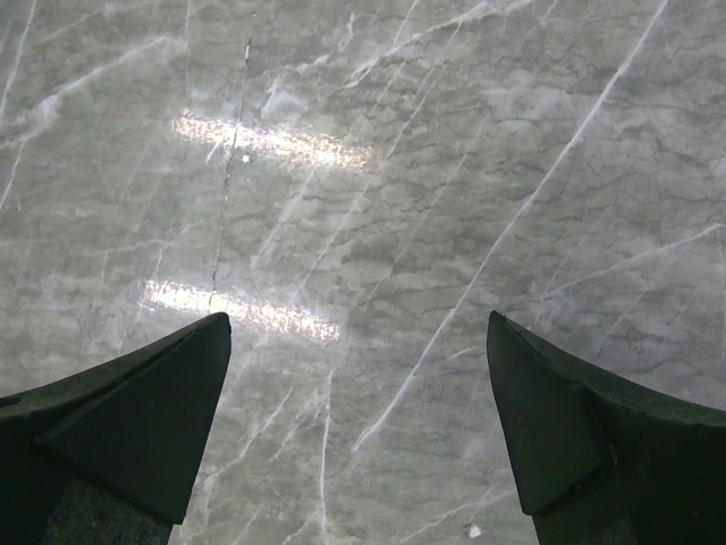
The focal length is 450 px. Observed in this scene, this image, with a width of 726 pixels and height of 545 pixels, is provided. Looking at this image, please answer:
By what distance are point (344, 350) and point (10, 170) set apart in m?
0.223

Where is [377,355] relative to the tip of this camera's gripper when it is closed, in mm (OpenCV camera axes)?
(8, 29, 97)

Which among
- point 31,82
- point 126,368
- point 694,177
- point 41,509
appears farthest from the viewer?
point 31,82

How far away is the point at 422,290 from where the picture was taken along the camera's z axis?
0.240 m

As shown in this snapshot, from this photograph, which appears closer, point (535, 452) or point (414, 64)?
point (535, 452)

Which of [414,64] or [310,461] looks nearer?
[414,64]

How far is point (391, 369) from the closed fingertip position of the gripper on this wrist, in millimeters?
105

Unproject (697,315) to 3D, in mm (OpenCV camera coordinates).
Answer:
(166, 23, 226)

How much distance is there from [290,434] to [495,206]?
171 millimetres

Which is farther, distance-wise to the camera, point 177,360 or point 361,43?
point 361,43

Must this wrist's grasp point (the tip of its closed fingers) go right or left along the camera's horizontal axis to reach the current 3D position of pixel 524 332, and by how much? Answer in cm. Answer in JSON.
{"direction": "right", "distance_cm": 4.8}

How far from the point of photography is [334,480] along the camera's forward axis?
10.12 inches

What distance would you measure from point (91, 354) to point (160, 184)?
0.112m

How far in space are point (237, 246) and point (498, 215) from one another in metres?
0.143

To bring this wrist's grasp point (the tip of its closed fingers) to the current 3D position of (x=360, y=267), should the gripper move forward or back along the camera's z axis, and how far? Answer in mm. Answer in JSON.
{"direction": "forward", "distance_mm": 93}

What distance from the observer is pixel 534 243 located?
231mm

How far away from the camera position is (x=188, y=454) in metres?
0.117

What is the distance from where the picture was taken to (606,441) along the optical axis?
2.84 inches

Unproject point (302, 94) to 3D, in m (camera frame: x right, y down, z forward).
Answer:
(-0.037, -0.093, 0.236)

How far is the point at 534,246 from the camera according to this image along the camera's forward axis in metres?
0.231

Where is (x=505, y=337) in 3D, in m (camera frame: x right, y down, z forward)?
(0.038, 0.019, 0.127)

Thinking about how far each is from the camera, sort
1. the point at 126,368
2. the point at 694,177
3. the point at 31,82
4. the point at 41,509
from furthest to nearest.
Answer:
the point at 31,82, the point at 694,177, the point at 126,368, the point at 41,509

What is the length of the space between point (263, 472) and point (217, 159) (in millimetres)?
183

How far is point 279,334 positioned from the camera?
0.251 m

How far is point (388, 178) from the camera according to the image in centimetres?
23.6

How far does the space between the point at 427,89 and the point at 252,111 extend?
0.094m

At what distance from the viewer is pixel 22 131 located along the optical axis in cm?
25.6
